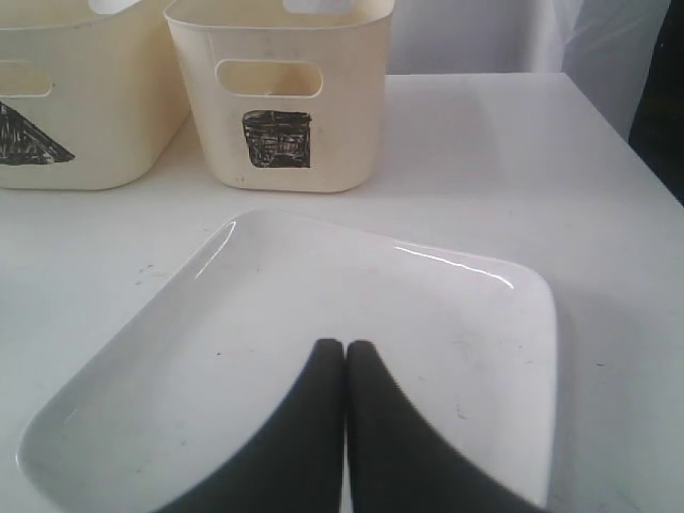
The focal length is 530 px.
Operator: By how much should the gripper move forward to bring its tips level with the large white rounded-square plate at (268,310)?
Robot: About 21.3 cm along the axis.
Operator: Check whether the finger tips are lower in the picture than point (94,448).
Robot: No.
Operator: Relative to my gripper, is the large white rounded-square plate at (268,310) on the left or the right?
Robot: Easy: left.
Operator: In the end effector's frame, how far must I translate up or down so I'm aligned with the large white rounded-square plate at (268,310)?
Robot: Move the gripper 9.9 cm down.
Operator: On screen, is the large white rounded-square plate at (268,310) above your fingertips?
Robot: Yes.
